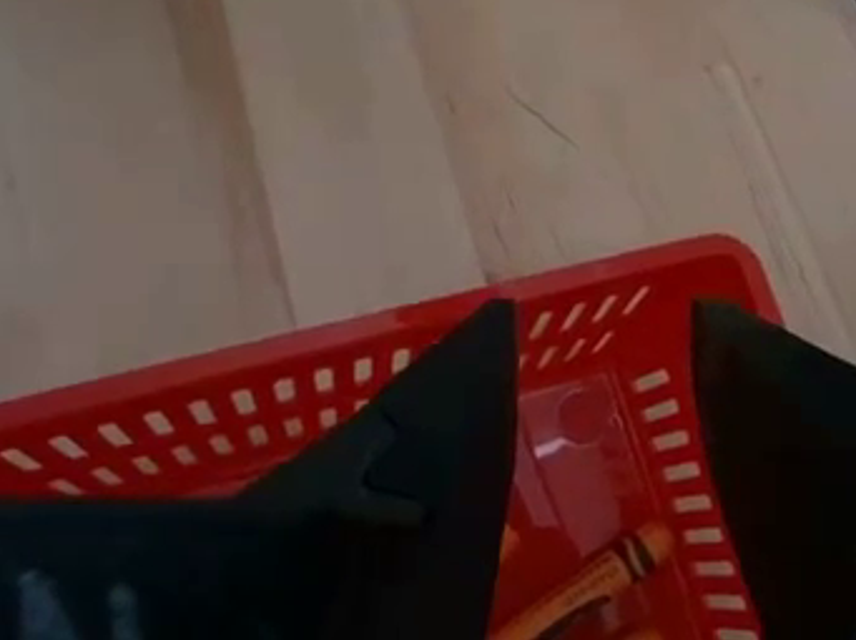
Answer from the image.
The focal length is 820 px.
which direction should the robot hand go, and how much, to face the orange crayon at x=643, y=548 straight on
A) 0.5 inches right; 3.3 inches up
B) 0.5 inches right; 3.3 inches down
B)
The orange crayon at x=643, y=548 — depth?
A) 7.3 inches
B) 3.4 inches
A)
